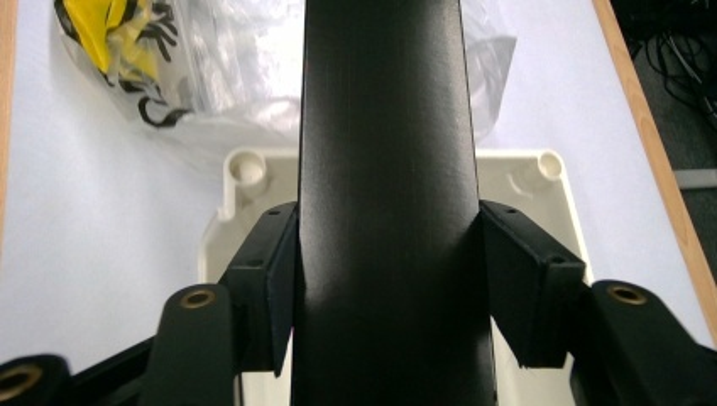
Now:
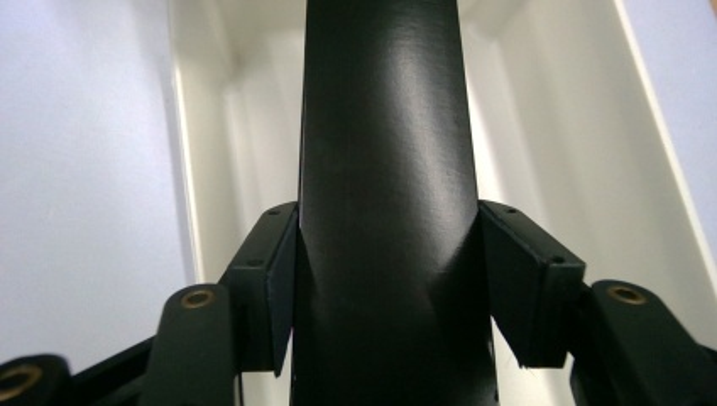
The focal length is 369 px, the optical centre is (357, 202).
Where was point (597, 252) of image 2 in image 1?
out of view
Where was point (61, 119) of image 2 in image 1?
[87, 283]
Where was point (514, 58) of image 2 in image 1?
hidden
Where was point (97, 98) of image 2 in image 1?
[123, 264]
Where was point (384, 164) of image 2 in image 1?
moved
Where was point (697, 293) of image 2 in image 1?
out of view
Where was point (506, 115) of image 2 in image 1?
hidden
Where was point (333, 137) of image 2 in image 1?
moved
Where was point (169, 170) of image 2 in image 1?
hidden
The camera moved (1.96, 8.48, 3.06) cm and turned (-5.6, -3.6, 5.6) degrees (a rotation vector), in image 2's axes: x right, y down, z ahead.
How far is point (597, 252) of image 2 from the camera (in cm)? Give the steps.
In image 1: out of view, so can't triangulate
Depth by eye ≈ 19.6 cm
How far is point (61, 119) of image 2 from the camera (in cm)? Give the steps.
In image 1: (87, 283)
Lens distortion: small
Without the rotation = (87, 283) rotated by (5.6, 3.6, -5.6) degrees = (132, 267)
Disparity in y = 267 − 119 = 148 px
Pixels from centre = 267 − 202 = 65 px
Depth = (focal length × move down − pixels from centre × move ahead) ÷ disparity = (369 × 8.48 − 65 × 3.06) ÷ 148 = (3129.12 − 198.9) ÷ 148 = 2930.22 ÷ 148 = 19.8 cm
